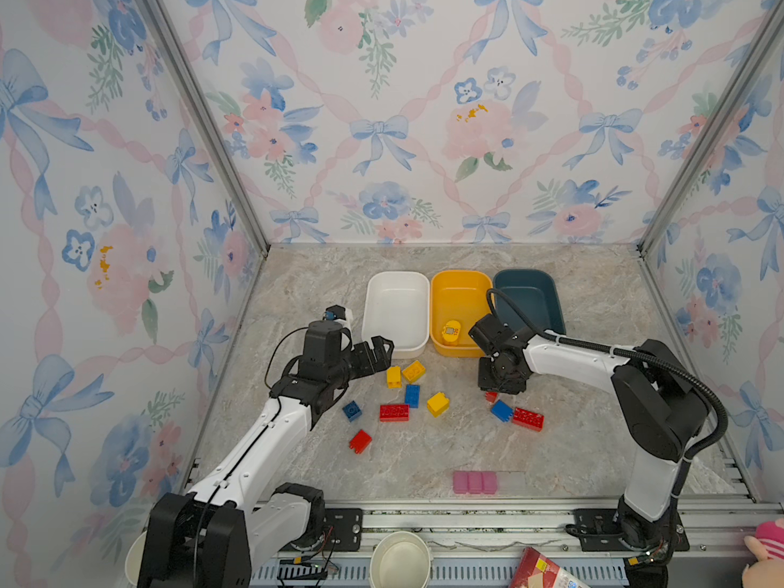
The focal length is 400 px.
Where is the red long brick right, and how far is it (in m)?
(526, 418), 0.885 m
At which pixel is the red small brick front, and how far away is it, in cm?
(361, 440), 86.2 cm
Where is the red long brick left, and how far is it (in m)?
(387, 413), 0.887 m
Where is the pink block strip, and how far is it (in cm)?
(464, 482), 80.0 cm
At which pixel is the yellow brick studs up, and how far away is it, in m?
(416, 370), 0.956 m
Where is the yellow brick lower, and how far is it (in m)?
(439, 404), 0.892 m
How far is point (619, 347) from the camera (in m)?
0.55
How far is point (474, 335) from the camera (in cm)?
79.4
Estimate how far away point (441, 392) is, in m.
0.92
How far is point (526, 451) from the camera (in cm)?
85.3
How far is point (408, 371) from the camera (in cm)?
95.0
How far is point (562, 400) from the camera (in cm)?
92.5
